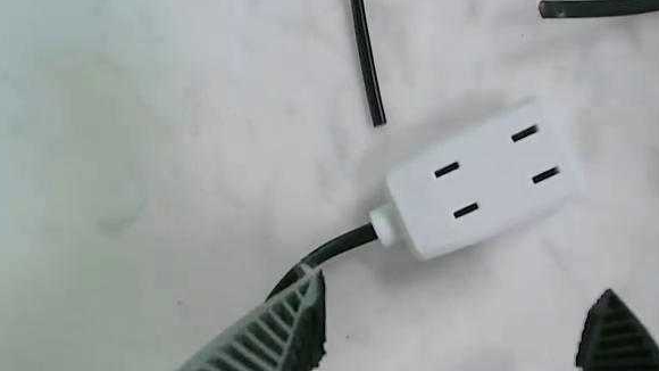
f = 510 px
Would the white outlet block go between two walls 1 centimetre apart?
No.
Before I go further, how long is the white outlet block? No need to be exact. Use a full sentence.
Along its longest axis, the white outlet block measures 6 centimetres.
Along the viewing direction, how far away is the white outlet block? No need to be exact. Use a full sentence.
In camera coordinates, the white outlet block has a depth of 13 centimetres.
